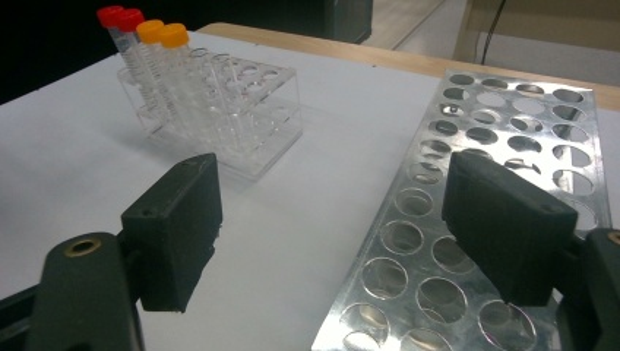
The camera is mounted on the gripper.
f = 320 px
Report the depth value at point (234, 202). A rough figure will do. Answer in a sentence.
The distance between the camera and point (234, 202) comes out to 271 mm.
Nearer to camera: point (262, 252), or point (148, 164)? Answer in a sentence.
Between point (148, 164) and point (262, 252), the nearer to the camera turns out to be point (262, 252).
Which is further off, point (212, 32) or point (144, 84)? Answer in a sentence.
Of point (212, 32) and point (144, 84), the more distant from the viewpoint is point (212, 32).
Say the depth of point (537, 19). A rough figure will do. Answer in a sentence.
In this image, the depth of point (537, 19) is roughly 1204 mm.
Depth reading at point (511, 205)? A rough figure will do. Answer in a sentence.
Point (511, 205) lies at roughly 74 mm from the camera.
